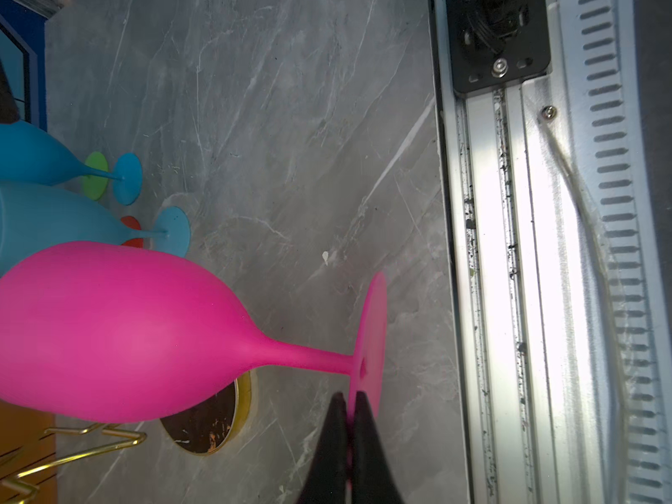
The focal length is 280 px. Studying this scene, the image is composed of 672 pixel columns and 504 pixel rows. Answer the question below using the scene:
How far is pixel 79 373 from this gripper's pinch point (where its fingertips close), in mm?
107

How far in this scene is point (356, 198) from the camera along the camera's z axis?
0.282 meters

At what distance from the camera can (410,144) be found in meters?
0.258

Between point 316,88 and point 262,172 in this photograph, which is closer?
point 316,88

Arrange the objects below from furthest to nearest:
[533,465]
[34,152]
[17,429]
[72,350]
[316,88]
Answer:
[17,429], [34,152], [316,88], [533,465], [72,350]

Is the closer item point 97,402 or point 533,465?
point 97,402

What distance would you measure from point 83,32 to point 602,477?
86.5 centimetres

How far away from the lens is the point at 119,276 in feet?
0.422

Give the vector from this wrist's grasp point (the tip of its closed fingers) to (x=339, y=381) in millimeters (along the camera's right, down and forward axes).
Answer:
(1, 75, 198)

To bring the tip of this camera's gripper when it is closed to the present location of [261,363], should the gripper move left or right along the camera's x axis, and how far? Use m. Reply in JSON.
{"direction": "left", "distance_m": 0.037}

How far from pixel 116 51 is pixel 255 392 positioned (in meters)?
0.532

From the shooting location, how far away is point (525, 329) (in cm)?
22.2

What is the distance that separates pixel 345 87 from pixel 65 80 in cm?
57.1

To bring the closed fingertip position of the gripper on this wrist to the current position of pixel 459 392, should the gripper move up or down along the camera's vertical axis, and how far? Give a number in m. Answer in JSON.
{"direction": "down", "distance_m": 0.065}

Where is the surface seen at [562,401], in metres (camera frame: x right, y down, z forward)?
(0.175, 0.107, 0.211)

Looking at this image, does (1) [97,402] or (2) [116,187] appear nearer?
(1) [97,402]

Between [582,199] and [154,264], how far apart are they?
282mm

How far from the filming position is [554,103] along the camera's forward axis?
0.687 ft

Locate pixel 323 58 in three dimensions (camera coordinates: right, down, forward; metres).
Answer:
(-0.012, -0.192, 0.297)

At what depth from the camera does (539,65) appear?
20.9cm

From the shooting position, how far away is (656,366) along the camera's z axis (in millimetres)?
185

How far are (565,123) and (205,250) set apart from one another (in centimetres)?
39.3

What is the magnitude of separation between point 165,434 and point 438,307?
41.4 centimetres

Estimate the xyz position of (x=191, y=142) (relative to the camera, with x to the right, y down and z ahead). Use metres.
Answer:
(-0.192, -0.137, 0.386)

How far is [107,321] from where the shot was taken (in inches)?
4.65

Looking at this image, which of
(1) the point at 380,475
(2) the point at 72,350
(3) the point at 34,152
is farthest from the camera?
(3) the point at 34,152

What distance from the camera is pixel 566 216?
20.8 centimetres
